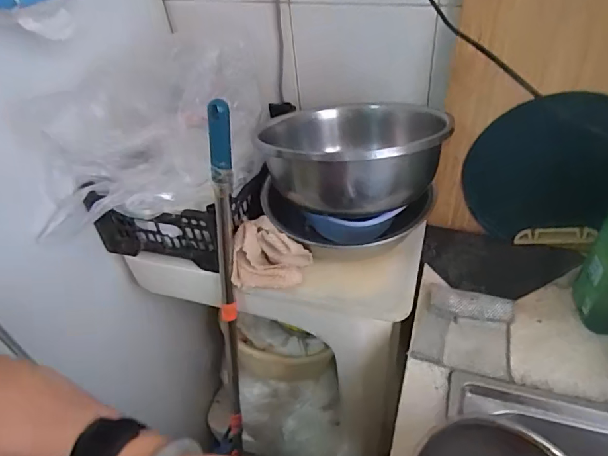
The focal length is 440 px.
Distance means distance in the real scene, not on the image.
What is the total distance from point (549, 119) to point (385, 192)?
0.337 m

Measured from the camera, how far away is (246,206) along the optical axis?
0.729 m

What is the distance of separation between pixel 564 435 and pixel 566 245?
331 millimetres

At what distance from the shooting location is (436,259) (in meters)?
0.788

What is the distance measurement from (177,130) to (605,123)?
0.655m

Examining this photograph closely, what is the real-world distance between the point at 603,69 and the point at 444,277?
0.398 meters

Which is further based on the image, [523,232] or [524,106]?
[523,232]

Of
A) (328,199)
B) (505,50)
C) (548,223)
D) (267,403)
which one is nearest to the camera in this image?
(328,199)

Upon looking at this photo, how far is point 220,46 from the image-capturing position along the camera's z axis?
694mm

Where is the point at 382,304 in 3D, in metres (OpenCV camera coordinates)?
(0.113, 0.110, 0.632)

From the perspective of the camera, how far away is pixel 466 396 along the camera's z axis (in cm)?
61.4

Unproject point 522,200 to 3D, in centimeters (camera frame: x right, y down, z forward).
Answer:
(39.2, -5.0, 78.0)

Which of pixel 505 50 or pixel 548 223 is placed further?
pixel 548 223

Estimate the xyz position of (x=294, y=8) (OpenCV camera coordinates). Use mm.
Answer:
(-17, -391, 792)

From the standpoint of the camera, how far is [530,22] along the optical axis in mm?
636

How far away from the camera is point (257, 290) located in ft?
2.219

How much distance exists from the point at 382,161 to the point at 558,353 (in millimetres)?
401

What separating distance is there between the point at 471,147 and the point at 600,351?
378 millimetres

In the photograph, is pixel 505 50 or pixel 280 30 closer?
pixel 505 50

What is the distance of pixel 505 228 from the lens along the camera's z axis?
0.807m

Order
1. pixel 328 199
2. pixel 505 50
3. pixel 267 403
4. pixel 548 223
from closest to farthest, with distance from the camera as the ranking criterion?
pixel 328 199, pixel 505 50, pixel 548 223, pixel 267 403

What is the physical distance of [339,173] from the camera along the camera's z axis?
0.546m

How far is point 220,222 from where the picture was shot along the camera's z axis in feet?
2.104
